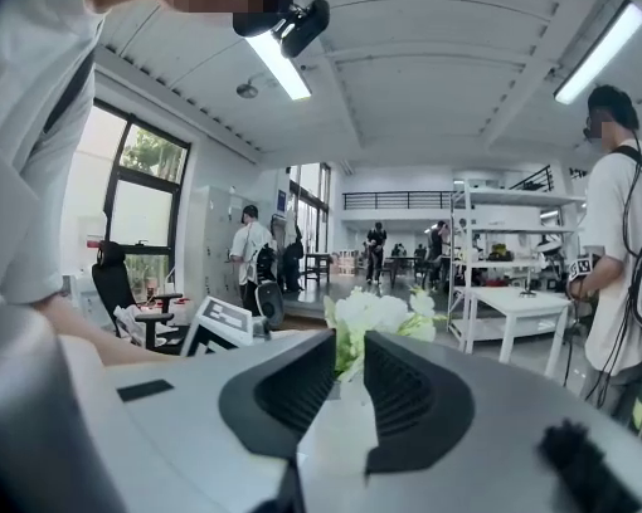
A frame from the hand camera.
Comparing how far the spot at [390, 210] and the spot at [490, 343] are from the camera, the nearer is the spot at [490, 343].
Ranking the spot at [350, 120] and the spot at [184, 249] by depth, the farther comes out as the spot at [184, 249].
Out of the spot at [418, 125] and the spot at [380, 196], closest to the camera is the spot at [418, 125].
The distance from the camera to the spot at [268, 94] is 1.78 metres.
